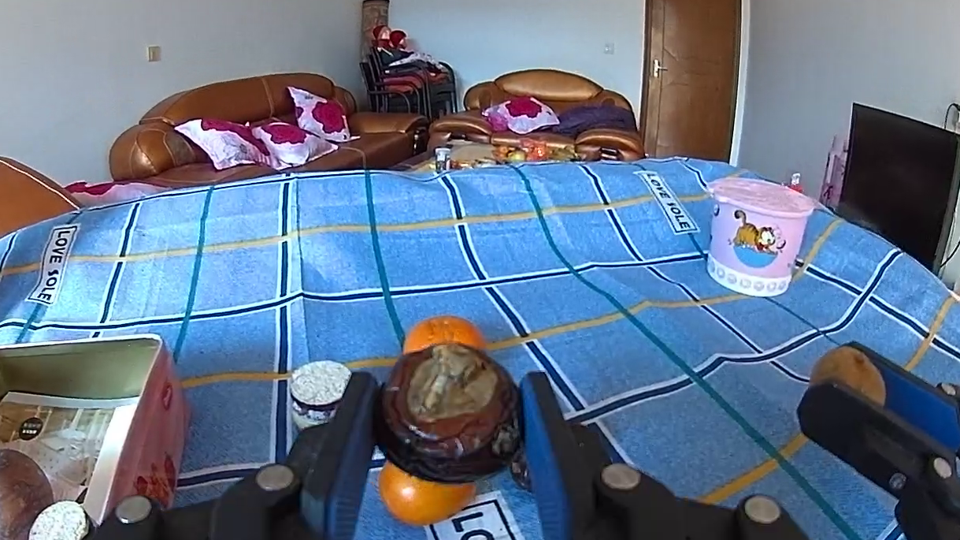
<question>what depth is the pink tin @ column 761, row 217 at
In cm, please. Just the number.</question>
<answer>33.1</answer>
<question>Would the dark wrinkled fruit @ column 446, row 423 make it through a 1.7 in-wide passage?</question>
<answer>yes</answer>
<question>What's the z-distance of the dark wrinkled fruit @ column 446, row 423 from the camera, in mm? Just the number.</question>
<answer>104</answer>
